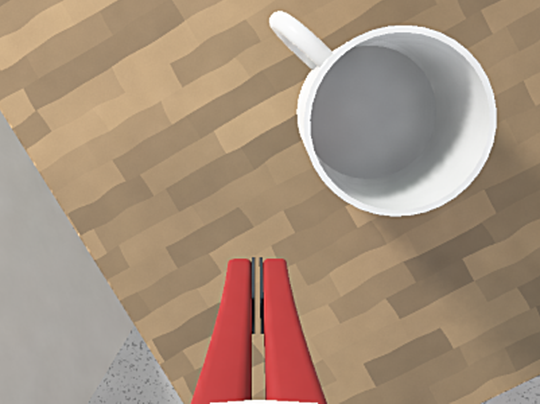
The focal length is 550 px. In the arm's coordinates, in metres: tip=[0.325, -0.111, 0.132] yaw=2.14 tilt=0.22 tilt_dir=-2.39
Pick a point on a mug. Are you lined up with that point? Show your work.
Mug: at (392, 115)
Spot straight below the gripper: (268, 169)
Gap right in the picture: about 0.078 m
Gap up in the picture: about 0.034 m
Picture right, in the arm's axes = (cos(yaw), sin(yaw)) = (cos(2.14), sin(2.14)) = (-0.539, 0.842)
Picture up, in the arm's axes = (-sin(yaw), cos(yaw)) = (-0.842, -0.539)
Move = gap right * picture right + gap up * picture up = 0.078 * (-0.539, 0.842) + 0.034 * (-0.842, -0.539) = (-0.071, 0.047) m
New position = tip + move = (0.325, -0.111) + (-0.071, 0.047) = (0.254, -0.064) m
Length of the move = sqrt((-0.071)^2 + 0.047^2) = 0.085 m
Lined up (within 0.02 m)? 0.085 >= 0.02, so no
